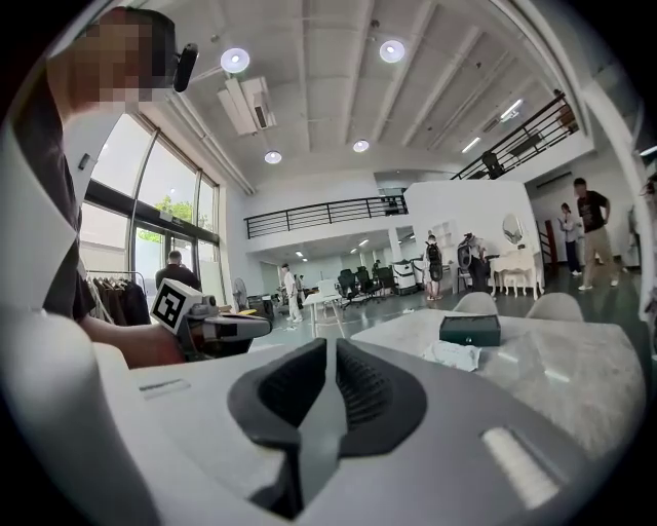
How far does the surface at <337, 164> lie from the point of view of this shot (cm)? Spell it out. Five hundred seventy-six centimetres.
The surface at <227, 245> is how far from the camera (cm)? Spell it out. Four hundred three centimetres.
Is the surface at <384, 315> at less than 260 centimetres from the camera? No.
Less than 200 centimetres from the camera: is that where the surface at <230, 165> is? No.
